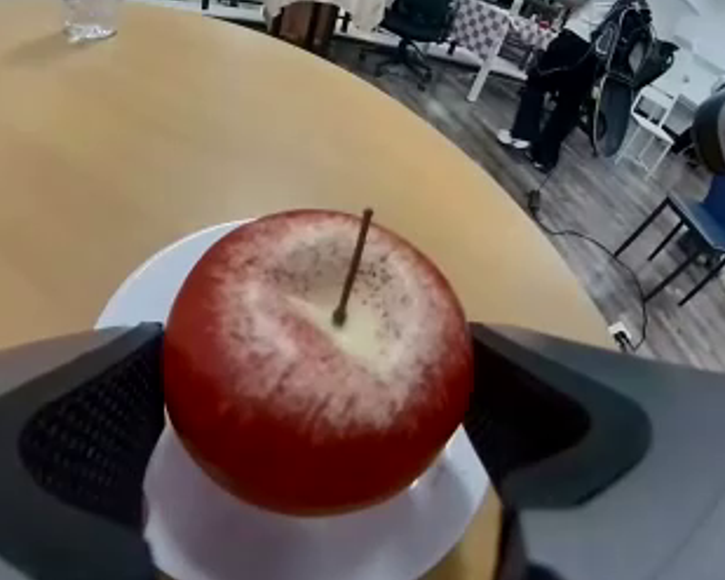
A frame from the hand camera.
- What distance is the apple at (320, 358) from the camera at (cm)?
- Around 8.4 centimeters.
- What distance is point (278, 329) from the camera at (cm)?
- Around 8.4 centimeters.
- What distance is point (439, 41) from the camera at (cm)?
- Around 231.9 centimeters.
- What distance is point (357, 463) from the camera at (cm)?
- Around 8.5 centimeters.
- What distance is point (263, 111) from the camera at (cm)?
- Around 25.4 centimeters.
